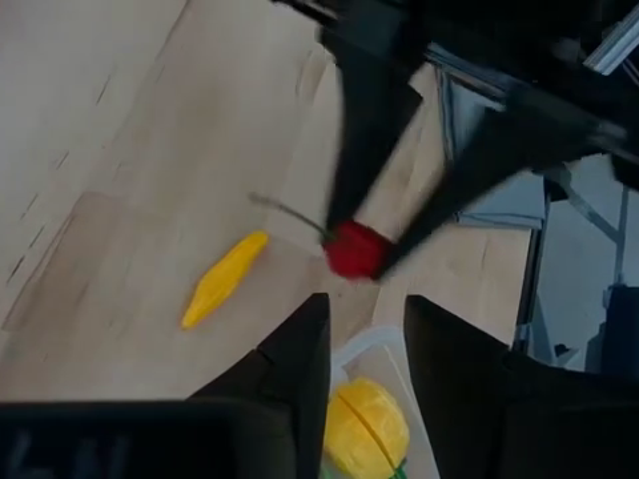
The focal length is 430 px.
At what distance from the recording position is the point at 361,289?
28.6 centimetres

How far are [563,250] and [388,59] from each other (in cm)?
208.8

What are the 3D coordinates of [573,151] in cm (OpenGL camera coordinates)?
(7.3, 2.6, -12.2)

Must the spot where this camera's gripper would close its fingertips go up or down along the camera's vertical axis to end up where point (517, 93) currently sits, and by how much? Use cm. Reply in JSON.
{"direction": "up", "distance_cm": 6.5}

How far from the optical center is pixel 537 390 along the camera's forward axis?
60mm

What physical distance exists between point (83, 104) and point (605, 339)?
145.0cm

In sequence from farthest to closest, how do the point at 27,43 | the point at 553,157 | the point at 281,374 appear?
1. the point at 27,43
2. the point at 553,157
3. the point at 281,374

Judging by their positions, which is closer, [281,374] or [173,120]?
[281,374]

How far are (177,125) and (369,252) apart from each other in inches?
5.48

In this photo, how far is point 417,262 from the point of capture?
31.5 centimetres

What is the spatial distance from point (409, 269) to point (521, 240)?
14.0 centimetres

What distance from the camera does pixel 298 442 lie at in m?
0.06

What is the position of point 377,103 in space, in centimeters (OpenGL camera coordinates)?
(2.0, 4.8, -15.1)

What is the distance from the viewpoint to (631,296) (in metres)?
1.24

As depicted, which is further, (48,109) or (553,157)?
(48,109)

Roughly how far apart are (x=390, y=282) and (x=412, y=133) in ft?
0.38

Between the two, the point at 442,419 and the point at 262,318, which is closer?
the point at 442,419

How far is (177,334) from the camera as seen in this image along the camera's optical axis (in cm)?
22.5

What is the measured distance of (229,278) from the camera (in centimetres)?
23.1

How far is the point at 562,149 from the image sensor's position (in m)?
0.12

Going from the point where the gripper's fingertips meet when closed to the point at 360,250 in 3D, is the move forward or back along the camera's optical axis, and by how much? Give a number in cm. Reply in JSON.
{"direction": "forward", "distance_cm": 5.5}

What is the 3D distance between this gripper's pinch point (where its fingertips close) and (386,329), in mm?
125

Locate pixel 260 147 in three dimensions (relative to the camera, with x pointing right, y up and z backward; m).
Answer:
(-0.036, 0.056, -0.262)

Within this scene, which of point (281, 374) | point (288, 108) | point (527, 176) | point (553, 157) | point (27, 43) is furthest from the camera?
point (527, 176)

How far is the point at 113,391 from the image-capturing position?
207mm

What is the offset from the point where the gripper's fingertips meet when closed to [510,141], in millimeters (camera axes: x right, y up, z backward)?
(45, 50, -19)
